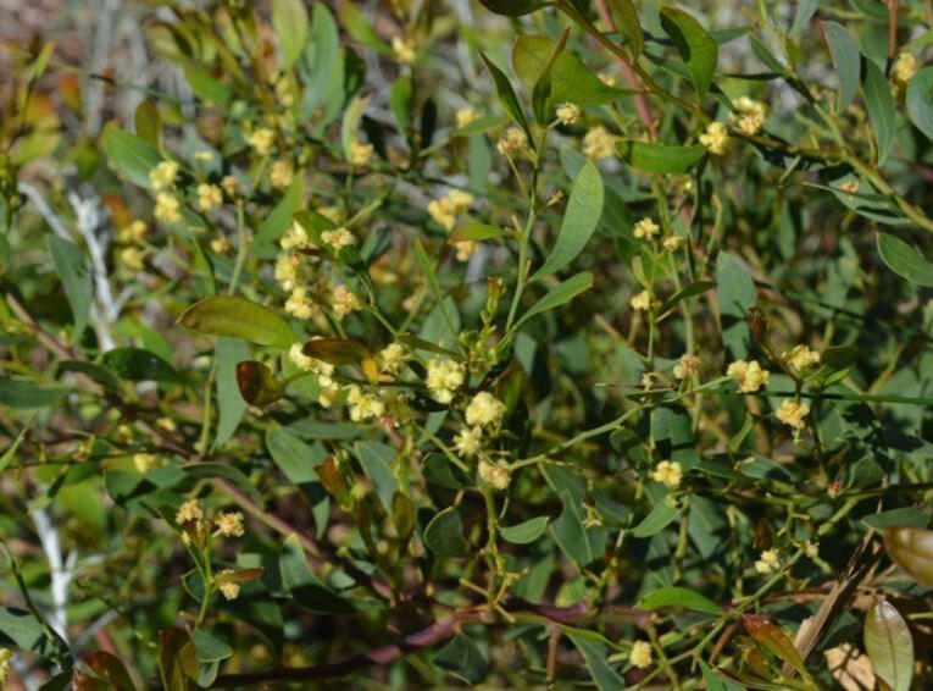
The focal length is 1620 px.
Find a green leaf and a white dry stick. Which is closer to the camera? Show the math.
Green leaf: pixel (239, 321), depth ≈ 46.1 cm
White dry stick: pixel (55, 571), depth ≈ 63.2 cm
Compare the depths: 46.1 < 63.2
Closer to the camera: green leaf
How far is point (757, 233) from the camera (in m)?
0.669
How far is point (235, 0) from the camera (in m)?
0.611
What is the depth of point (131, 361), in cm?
54.6
